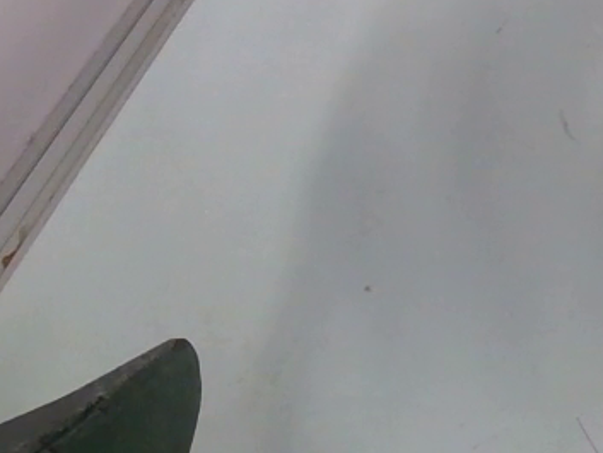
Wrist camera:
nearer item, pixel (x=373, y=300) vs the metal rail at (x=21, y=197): Pixel (x=373, y=300).
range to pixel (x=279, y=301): 11.5 inches.
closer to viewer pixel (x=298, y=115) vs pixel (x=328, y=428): Pixel (x=328, y=428).
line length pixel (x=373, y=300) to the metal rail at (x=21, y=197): 7.2 inches.
